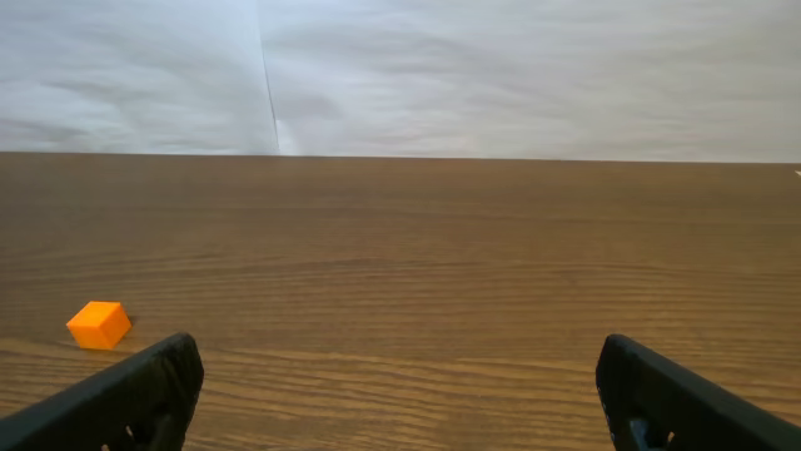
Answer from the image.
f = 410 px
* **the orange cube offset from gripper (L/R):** Left: 23.4 cm
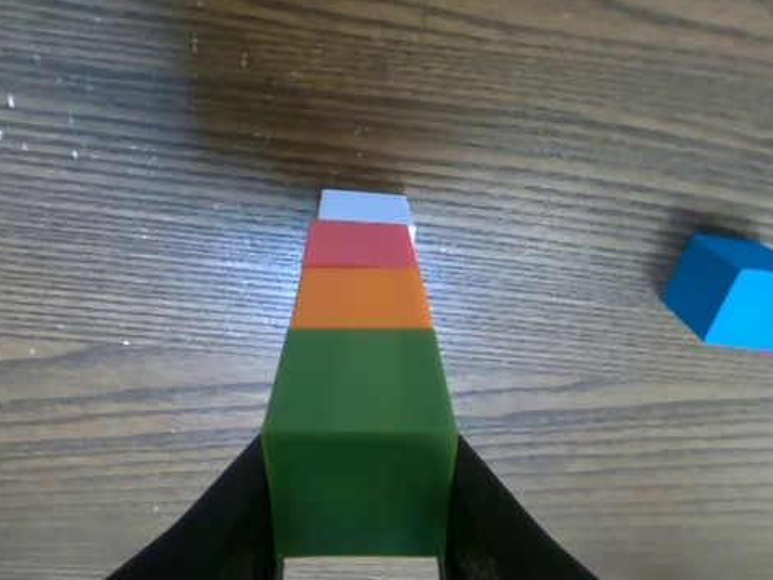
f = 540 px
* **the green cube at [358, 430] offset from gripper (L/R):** Left: 0.1 cm
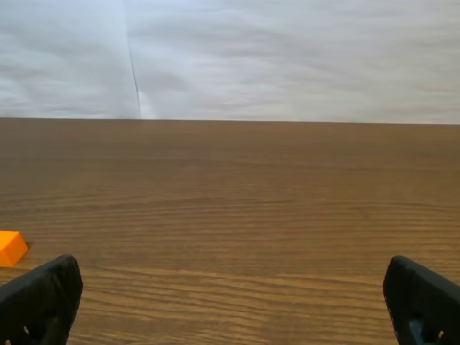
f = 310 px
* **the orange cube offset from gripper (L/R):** Left: 23.4 cm
